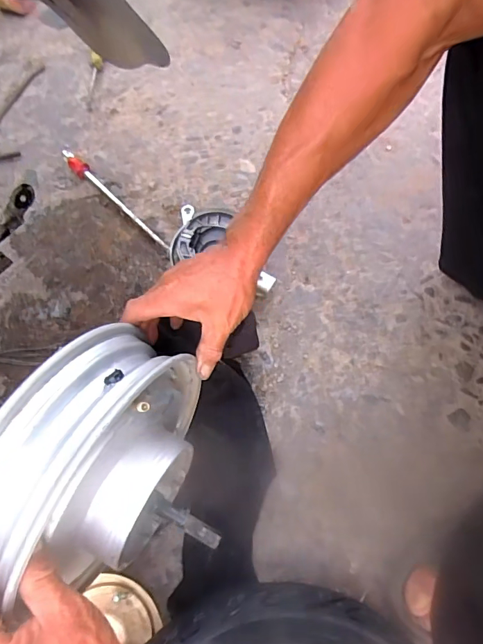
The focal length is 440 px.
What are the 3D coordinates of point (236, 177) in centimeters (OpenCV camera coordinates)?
(-0.7, -24.1, 73.7)

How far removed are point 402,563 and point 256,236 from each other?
1.375 feet

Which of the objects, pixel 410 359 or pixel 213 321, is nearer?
pixel 213 321

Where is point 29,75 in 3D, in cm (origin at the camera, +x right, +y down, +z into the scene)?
(-39.3, -45.5, 82.5)

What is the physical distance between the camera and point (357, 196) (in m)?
0.724

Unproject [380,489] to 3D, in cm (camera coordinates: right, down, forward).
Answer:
(17.4, 20.9, 53.5)

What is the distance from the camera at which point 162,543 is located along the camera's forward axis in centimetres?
50.9

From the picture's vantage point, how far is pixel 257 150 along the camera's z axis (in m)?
0.744

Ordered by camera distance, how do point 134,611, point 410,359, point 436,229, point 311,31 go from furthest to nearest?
point 311,31 → point 436,229 → point 410,359 → point 134,611

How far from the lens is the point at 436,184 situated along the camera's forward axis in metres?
0.712

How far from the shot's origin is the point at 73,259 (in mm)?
670

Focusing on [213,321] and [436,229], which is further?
[436,229]

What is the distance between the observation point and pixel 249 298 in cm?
41.4

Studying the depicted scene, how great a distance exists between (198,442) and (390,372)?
27.8cm

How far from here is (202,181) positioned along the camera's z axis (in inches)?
28.87

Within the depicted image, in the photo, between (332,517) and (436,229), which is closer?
(332,517)

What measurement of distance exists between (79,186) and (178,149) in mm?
178

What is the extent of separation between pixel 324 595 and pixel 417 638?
0.454ft

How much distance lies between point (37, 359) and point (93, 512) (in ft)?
1.093

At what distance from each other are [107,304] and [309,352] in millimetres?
302

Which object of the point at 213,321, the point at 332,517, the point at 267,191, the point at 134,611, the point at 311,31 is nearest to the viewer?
the point at 267,191

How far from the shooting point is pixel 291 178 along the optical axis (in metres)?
0.375

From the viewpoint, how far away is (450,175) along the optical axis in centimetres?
54.4
